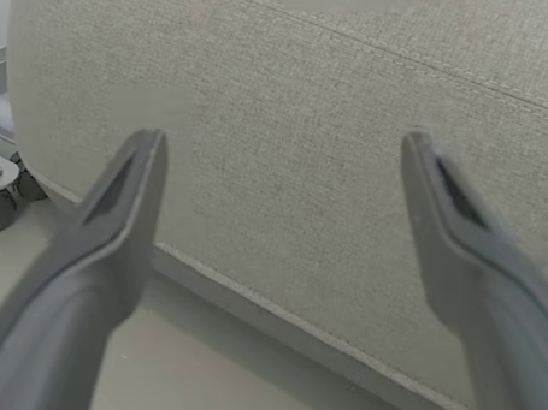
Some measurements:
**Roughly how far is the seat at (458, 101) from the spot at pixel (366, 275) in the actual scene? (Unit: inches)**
It comes to 4.9in.

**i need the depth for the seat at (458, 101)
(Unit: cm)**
That's 31.0cm.

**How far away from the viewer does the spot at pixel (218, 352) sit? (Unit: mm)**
Approximately 547mm.

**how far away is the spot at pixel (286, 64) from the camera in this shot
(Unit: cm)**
Maybe 34.0cm.

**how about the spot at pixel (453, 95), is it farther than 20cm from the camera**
Yes.

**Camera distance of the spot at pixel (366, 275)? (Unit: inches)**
Roughly 14.7in from the viewpoint.

